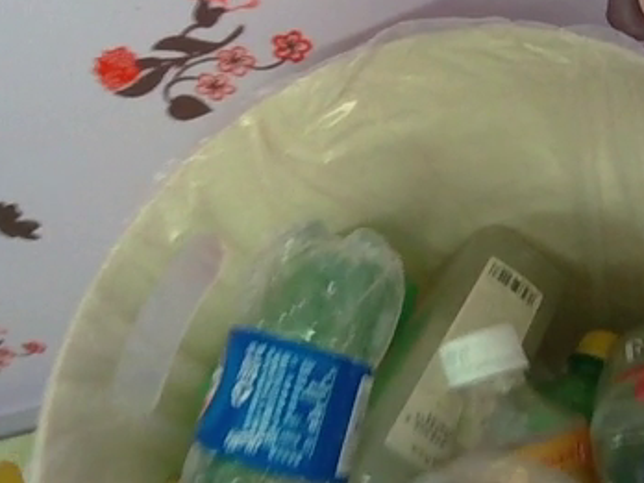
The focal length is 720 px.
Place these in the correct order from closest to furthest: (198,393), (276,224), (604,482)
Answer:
(604,482) < (198,393) < (276,224)

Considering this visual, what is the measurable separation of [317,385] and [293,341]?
0.054ft

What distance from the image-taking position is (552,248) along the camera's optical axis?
376mm

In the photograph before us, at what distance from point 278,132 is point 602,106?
0.454 ft

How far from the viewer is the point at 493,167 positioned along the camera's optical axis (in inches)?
13.43

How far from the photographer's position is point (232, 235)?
13.33 inches

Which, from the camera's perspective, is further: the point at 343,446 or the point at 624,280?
the point at 624,280

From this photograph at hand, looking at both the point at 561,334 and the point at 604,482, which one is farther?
the point at 561,334

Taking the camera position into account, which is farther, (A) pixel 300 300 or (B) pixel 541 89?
(B) pixel 541 89

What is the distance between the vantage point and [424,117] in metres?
0.325

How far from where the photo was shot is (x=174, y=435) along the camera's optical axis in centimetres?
31.3

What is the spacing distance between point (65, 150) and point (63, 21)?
10.1cm

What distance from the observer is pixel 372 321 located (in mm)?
259

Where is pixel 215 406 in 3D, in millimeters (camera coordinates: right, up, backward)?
(-35, -55, -246)

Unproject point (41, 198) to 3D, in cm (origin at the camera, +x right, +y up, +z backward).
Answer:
(-18.6, 2.9, -49.3)

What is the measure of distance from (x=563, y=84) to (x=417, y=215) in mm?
117

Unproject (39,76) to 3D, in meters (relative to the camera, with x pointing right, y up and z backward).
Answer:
(-0.157, 0.092, -0.408)

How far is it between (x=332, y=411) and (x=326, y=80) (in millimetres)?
145

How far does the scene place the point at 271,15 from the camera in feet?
1.215

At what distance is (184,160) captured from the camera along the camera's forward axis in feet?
1.040

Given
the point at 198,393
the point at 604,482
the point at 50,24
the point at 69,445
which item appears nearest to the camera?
the point at 604,482

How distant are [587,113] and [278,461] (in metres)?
0.177

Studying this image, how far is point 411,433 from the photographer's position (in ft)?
0.947
